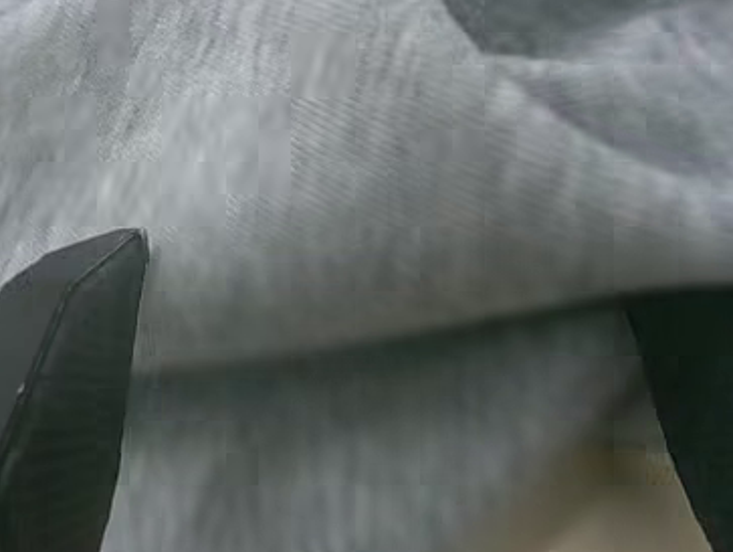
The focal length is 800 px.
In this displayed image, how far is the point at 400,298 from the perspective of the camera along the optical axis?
0.279 feet

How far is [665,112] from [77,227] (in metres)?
0.072

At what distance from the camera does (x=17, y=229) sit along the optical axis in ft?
0.351

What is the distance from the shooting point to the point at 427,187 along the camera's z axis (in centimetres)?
8.0

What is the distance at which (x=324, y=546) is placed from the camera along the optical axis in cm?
9.5

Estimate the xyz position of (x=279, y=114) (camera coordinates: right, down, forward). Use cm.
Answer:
(-1.0, -1.8, 8.9)

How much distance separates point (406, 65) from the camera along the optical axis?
8.1 cm

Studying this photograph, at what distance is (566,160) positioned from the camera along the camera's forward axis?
7.6 centimetres

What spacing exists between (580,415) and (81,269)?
2.21 inches

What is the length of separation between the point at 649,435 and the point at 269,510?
4.5 cm

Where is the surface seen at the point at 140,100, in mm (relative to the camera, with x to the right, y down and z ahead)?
(-32, -25, 107)

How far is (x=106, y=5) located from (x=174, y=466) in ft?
0.214

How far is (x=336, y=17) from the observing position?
8.7 cm

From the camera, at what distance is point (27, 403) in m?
0.065

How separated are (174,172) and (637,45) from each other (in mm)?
56

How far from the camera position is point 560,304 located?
0.084 metres

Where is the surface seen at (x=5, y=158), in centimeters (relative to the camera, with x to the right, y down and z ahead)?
(-5.2, -1.7, 11.0)
